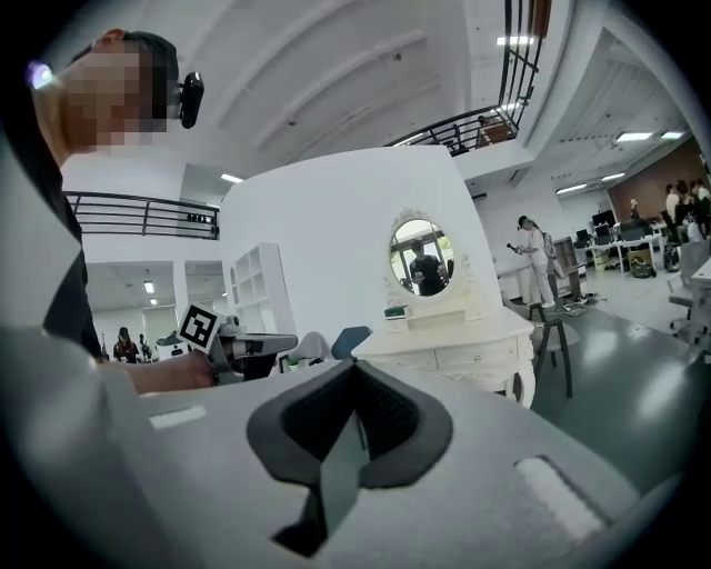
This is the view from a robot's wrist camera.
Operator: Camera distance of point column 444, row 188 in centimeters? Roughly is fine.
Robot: It's 99 centimetres away.
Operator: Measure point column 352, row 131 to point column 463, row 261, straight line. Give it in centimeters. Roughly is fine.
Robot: roughly 536 centimetres
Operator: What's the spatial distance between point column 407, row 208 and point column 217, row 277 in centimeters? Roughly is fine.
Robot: Approximately 458 centimetres.
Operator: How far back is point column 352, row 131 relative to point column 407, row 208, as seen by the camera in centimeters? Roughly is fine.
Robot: I'd say 295 centimetres.
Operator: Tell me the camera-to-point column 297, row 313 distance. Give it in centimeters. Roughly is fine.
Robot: 180 centimetres or so.
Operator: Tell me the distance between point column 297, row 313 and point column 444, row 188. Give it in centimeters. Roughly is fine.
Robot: Somewhere around 181 centimetres.
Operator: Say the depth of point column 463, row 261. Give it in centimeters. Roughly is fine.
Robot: Maybe 97 centimetres.
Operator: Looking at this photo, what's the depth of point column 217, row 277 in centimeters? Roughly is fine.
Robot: The depth is 354 centimetres.
